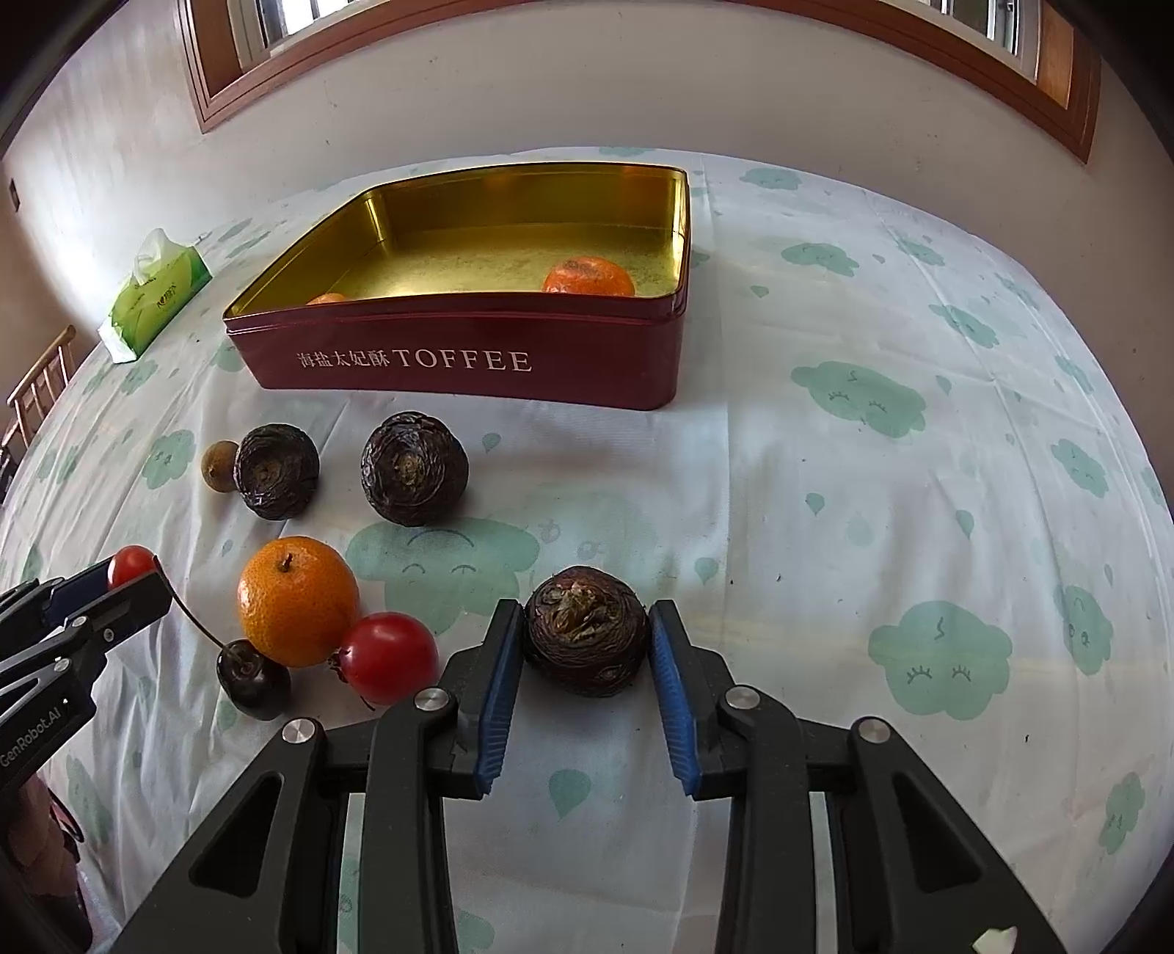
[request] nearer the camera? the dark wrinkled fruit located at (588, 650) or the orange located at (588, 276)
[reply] dark wrinkled fruit
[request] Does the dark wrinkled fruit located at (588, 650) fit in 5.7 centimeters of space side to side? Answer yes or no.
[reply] Yes
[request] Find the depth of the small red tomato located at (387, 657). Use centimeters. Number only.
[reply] 10.6
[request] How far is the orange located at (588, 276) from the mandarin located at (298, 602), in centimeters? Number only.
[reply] 16.6
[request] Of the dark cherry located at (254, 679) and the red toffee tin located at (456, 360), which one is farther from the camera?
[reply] red toffee tin
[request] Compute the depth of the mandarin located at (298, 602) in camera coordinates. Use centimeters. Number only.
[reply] 10.6
